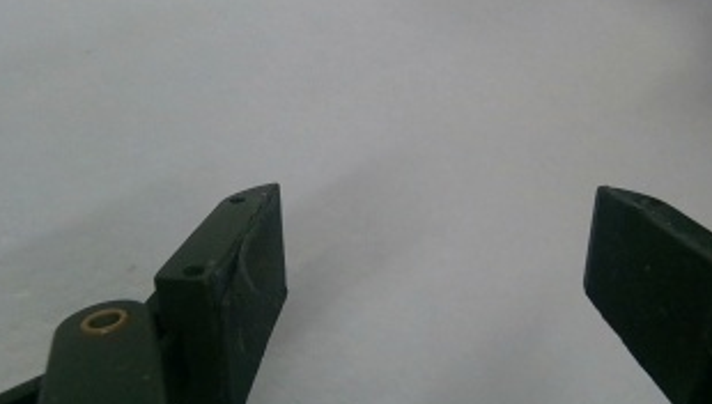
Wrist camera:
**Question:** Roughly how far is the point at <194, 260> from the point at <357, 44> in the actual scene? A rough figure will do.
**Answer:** Approx. 13 cm.

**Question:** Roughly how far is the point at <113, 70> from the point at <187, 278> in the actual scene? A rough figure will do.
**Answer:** Approx. 10 cm.

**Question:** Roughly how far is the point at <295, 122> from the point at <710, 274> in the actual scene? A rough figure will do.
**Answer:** Approx. 12 cm.

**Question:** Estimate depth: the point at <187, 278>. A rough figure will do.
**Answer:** Approx. 7 cm.

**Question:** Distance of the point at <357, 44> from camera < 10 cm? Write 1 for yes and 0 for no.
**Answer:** 0

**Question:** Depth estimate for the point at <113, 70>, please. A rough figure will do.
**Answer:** Approx. 15 cm.

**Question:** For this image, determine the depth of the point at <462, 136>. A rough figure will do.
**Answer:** Approx. 18 cm.

